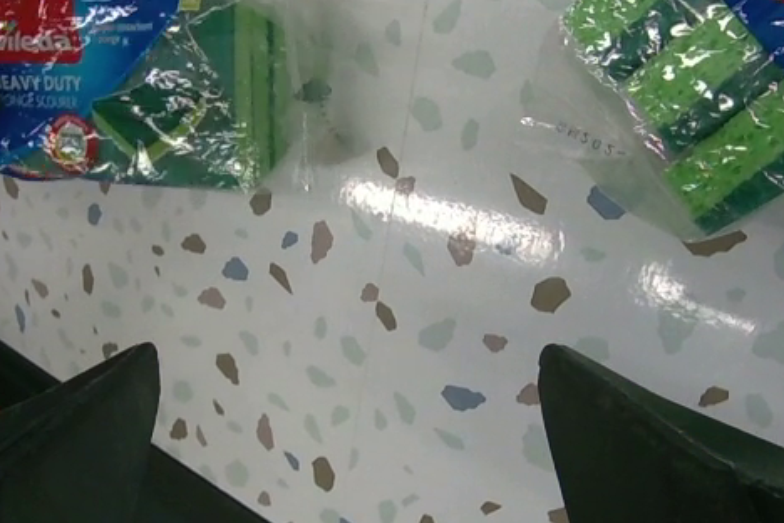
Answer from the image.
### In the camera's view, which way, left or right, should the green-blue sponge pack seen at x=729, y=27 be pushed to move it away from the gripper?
right

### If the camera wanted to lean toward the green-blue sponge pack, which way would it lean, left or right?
right

